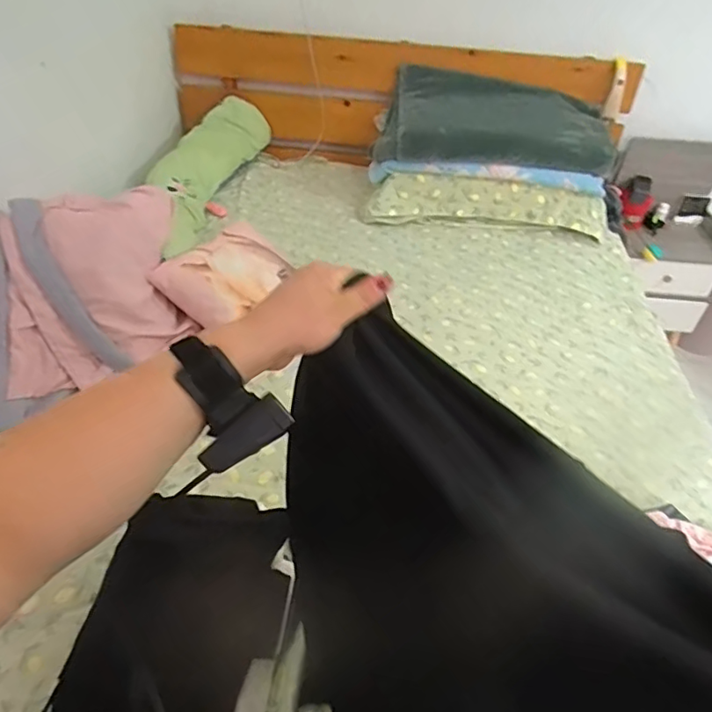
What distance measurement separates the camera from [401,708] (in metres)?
0.652

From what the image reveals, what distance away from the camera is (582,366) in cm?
122.2

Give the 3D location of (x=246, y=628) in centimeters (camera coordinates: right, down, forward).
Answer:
(-12.7, 31.8, 64.7)

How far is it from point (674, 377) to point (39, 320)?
1.319 metres

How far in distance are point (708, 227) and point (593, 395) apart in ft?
4.089

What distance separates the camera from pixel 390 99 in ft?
5.703

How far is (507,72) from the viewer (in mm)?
1740

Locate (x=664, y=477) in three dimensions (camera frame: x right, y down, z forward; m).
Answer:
(0.549, 0.216, 0.987)

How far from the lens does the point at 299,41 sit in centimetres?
167.7

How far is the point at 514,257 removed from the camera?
154.4 centimetres

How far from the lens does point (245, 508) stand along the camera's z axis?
78.0cm

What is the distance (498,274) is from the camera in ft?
4.871

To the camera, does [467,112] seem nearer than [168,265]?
No

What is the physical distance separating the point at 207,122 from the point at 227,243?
2.433 feet

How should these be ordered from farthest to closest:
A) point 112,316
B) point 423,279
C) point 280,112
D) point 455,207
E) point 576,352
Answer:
point 280,112
point 455,207
point 423,279
point 576,352
point 112,316

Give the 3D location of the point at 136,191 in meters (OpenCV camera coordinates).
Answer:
(-0.444, -0.334, 1.125)

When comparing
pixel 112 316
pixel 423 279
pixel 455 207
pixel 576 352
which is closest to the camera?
pixel 112 316

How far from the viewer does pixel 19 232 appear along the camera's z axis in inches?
41.21

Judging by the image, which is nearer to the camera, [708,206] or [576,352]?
[576,352]

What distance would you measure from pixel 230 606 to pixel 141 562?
0.129m

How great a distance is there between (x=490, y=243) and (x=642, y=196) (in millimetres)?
630

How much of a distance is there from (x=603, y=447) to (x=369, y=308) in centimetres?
78.5
